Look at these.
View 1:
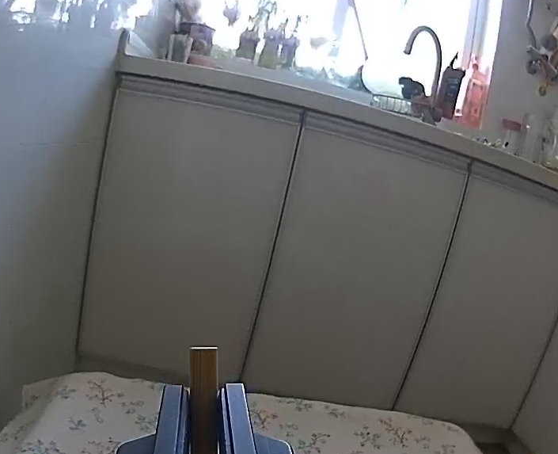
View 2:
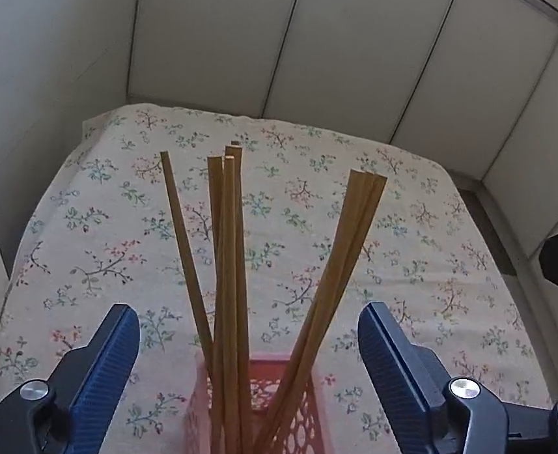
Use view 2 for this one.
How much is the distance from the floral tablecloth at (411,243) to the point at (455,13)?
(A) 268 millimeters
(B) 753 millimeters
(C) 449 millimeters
(B)
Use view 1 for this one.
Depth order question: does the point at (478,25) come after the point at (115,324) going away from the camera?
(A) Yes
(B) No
(A)
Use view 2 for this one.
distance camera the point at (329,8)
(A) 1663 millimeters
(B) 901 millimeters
(B)
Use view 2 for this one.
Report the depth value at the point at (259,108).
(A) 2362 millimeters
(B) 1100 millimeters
(B)
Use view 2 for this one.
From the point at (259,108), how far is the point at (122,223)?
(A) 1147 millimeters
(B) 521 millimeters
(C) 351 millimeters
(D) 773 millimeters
(D)
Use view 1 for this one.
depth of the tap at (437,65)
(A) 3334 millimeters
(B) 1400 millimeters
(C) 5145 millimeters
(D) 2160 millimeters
(B)
